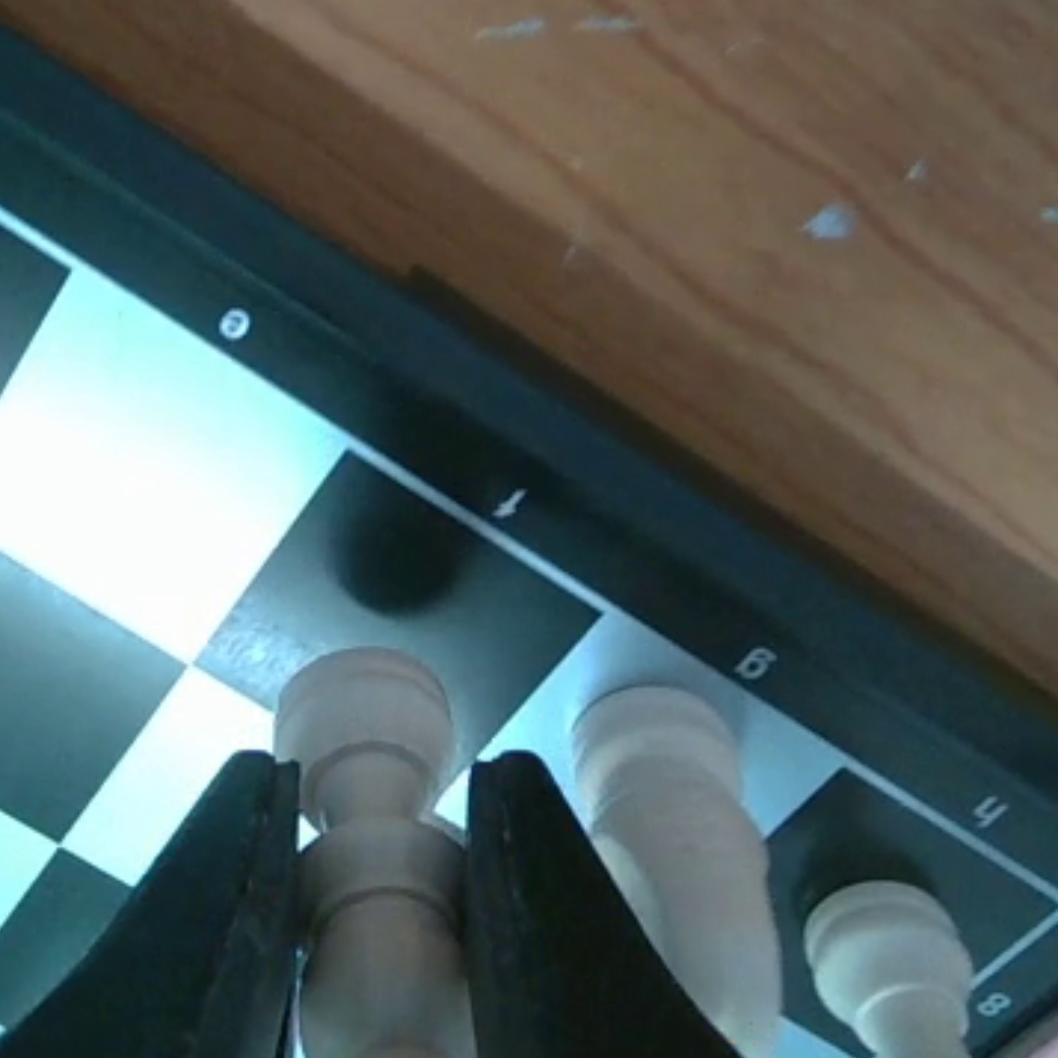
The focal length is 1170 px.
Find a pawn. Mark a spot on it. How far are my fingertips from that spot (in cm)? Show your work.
Where the fingertips would meet: at (388, 815), depth ~ 9.5 cm
Pawn: at (890, 961), depth ~ 12.1 cm
Forward = object depth - fingertip depth = 12.1 - 9.5 = 2.6 cm
Right of the fingertips ~ 5.3 cm
Down from the fingertips ~ 2.5 cm
Straight-line distance = sqrt(forward**2 + right**2 + down**2) = sqrt(2.6**2 + 5.3**2 + 2.5**2) = 6.4 cm
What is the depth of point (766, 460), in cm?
12.9
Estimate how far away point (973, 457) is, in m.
0.13
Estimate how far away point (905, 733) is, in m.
0.12
